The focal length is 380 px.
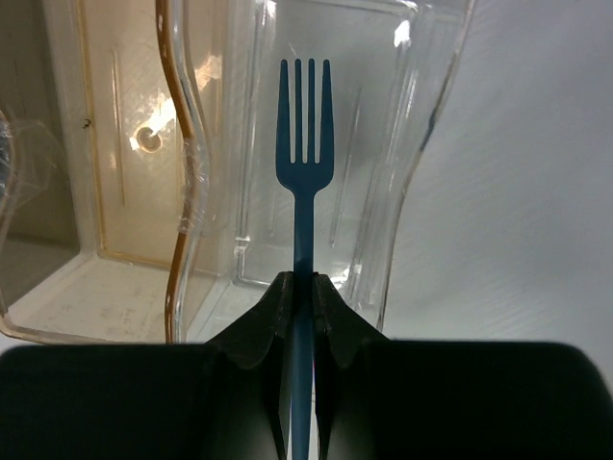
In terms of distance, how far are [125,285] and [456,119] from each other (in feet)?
0.59

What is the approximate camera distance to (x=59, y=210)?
0.616ft

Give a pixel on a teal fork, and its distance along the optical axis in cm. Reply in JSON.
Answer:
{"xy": [303, 162], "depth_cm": 13.4}

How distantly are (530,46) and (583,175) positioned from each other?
6.2 cm

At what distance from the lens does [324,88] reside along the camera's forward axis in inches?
5.07

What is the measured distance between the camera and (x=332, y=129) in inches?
5.20

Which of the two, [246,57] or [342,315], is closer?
[342,315]

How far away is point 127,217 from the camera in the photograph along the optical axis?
203 mm

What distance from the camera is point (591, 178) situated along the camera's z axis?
16.7cm

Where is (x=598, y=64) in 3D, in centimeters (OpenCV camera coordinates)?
(11.6, -6.6, 15.0)

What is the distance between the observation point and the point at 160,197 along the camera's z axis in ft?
0.64

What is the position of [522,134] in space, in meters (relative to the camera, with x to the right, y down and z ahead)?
(0.093, -0.042, 0.164)

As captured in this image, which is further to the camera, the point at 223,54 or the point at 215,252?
the point at 215,252

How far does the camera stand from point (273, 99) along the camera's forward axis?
0.556 feet

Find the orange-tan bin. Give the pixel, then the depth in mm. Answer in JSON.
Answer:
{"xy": [114, 162], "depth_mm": 191}

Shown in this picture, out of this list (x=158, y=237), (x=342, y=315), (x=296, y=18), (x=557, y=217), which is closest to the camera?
(x=342, y=315)

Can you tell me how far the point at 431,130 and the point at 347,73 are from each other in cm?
4.4

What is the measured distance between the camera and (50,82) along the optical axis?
6.74 inches

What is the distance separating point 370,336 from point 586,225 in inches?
5.95

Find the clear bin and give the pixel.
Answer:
(383, 142)
